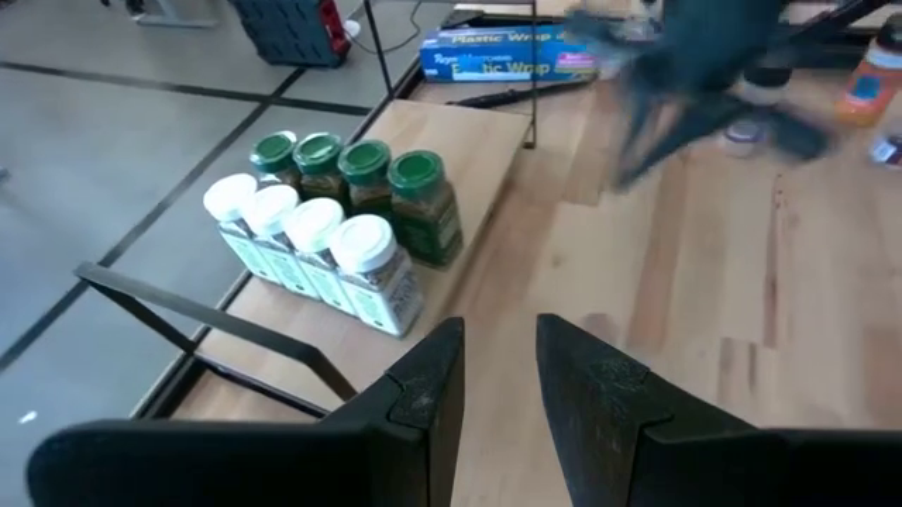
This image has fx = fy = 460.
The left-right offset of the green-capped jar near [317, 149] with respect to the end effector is 129 mm to the left.
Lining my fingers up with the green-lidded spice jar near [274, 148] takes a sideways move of 172 mm to the left.
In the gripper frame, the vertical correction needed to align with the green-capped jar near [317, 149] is 8 mm up.
